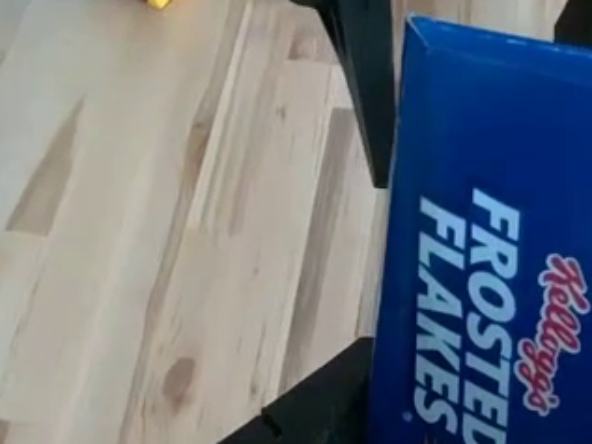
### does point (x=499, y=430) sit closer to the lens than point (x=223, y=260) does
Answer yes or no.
Yes.

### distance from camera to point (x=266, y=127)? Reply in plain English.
The estimated depth of point (x=266, y=127) from the camera is 0.486 m.

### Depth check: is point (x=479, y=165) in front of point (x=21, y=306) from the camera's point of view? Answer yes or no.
Yes.

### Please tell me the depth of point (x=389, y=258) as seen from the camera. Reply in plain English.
From the viewpoint of this photo, point (x=389, y=258) is 0.074 m away.

